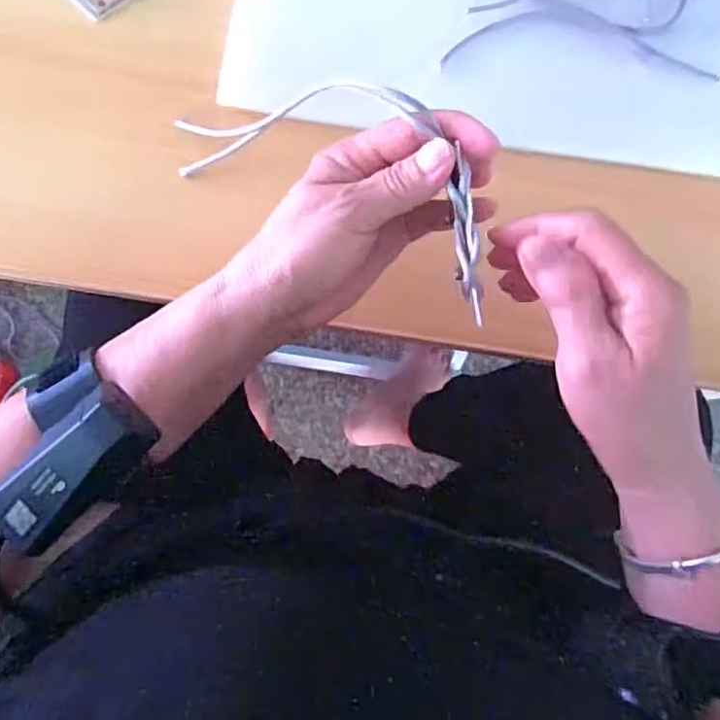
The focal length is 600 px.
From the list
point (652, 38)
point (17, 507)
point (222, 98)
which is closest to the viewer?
point (17, 507)

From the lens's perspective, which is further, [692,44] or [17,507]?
[692,44]

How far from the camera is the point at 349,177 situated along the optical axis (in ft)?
0.880

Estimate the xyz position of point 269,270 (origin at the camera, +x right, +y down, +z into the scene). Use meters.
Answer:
(-0.042, -0.042, 0.266)

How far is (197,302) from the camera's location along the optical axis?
27.6cm

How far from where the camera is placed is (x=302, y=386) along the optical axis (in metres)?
1.045

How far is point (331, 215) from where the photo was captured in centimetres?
26.0

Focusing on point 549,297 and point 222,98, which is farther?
point 222,98

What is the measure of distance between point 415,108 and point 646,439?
0.552 ft

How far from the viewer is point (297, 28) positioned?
36.3 cm

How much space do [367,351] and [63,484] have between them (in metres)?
0.880

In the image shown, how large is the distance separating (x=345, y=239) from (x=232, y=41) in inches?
7.46

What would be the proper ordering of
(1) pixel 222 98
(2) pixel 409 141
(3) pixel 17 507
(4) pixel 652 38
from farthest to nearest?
(4) pixel 652 38, (1) pixel 222 98, (2) pixel 409 141, (3) pixel 17 507

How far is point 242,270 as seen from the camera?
0.272 metres

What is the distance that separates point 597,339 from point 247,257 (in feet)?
0.509

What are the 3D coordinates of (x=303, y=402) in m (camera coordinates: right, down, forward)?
(-0.101, 0.068, 1.047)

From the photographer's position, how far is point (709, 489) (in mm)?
282

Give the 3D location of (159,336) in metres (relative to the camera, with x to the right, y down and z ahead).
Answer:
(-0.096, -0.012, 0.276)

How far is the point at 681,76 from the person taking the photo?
39.3 centimetres

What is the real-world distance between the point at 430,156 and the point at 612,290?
94 mm

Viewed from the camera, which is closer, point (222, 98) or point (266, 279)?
point (266, 279)

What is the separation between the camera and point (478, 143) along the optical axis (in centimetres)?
26.0
